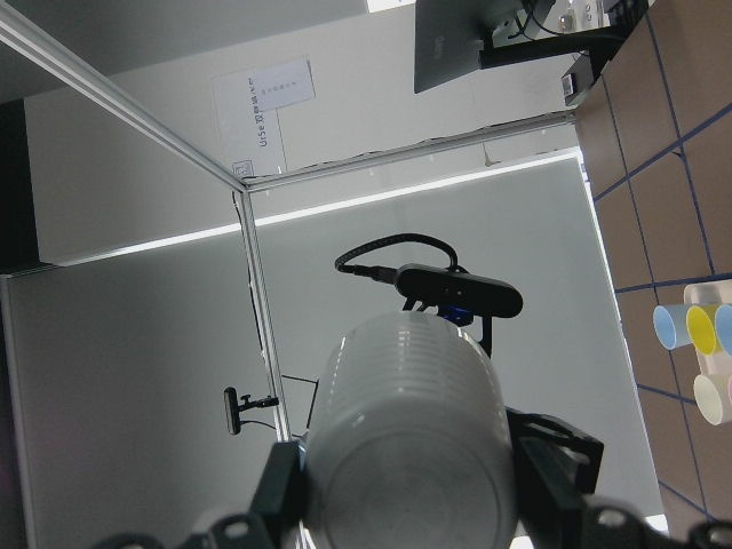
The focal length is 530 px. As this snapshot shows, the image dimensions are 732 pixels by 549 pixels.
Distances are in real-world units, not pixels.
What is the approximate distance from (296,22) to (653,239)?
2.265 meters

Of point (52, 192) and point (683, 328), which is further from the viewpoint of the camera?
point (52, 192)

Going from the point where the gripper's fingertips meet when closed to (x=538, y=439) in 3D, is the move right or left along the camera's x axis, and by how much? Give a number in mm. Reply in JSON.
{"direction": "right", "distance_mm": 36}

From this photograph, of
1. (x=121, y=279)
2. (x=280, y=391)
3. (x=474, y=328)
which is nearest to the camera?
(x=474, y=328)

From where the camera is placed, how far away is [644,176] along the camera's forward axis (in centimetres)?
106.9

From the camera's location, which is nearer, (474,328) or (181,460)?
(474,328)

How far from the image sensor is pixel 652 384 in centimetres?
124.3

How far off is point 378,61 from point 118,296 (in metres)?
1.765

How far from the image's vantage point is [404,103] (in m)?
2.633

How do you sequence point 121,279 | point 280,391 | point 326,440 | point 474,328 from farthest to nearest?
point 121,279, point 280,391, point 474,328, point 326,440

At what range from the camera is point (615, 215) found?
4.118ft

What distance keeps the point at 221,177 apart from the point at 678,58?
99.5cm

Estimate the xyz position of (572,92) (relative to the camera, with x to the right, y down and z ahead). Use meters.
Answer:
(0.530, -0.474, 1.380)

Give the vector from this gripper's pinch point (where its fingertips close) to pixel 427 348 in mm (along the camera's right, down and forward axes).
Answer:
(7, -34, 10)

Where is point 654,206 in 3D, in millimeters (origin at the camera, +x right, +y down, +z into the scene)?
(566, -135, 1050)

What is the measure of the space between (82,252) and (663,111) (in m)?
2.677

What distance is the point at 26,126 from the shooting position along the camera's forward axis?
9.297 feet

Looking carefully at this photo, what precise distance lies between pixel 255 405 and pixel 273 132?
1.676m

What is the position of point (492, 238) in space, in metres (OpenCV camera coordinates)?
(0.571, -0.167, 2.451)

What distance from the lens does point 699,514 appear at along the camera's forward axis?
1126mm

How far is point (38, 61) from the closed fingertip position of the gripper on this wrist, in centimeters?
77.9

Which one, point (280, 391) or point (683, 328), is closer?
point (683, 328)

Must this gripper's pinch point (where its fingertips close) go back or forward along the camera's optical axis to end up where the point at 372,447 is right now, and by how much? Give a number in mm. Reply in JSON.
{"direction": "back", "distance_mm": 21}

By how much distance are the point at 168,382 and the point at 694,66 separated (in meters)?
2.478

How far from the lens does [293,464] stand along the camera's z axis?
0.460ft

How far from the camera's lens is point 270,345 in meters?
1.431

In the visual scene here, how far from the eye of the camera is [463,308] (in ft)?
1.178
